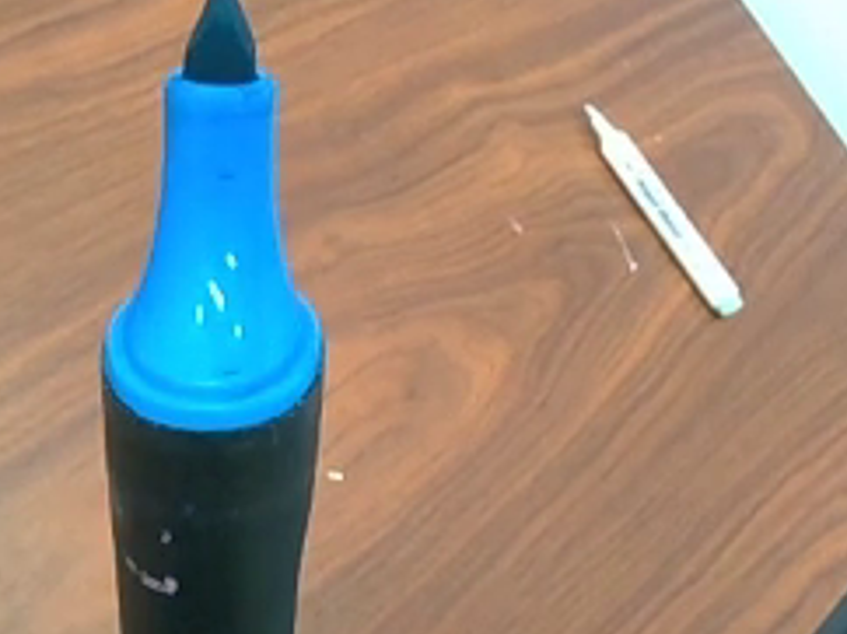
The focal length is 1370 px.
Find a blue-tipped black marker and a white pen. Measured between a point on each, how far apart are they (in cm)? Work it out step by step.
Blue-tipped black marker: pixel (215, 345), depth ≈ 9.4 cm
White pen: pixel (621, 152), depth ≈ 60.9 cm
Gap across the image ≈ 21.1 cm
Depth gap = 60.9 - 9.4 = 51.5 cm
Distance = √(gap across the image² + depth gap²) = √(21.1² + 51.5²) = 55.7 cm
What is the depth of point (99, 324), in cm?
42.9
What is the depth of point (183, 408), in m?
0.094
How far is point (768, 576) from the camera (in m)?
0.554
